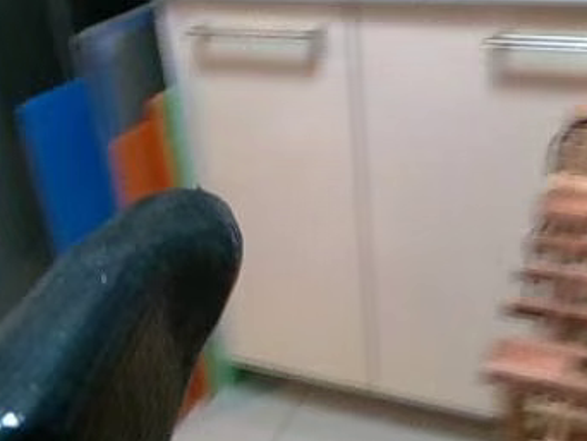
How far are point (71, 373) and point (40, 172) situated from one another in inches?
37.61

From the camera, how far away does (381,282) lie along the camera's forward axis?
3.317ft

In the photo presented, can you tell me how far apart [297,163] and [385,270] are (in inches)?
7.69

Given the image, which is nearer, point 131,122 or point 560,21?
point 560,21

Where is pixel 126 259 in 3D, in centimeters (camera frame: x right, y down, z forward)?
(-1.7, 0.4, 7.6)

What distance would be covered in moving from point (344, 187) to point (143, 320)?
2.925 ft

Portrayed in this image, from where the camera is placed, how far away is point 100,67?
93.8 cm

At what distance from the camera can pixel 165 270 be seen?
80mm

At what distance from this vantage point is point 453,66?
81.7 cm

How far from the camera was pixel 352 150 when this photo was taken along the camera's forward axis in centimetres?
92.6

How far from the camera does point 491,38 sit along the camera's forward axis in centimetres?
78.4

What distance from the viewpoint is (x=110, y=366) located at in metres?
0.068

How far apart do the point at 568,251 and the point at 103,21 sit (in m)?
0.767

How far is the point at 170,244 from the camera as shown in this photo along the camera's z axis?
8.2 cm

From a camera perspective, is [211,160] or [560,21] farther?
[211,160]

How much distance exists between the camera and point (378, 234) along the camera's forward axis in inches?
38.26

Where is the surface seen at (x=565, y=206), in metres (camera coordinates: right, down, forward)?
(0.228, -0.011, 0.564)

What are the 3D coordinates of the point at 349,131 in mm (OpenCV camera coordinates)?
(74, -117, 915)

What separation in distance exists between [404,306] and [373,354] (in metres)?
0.118
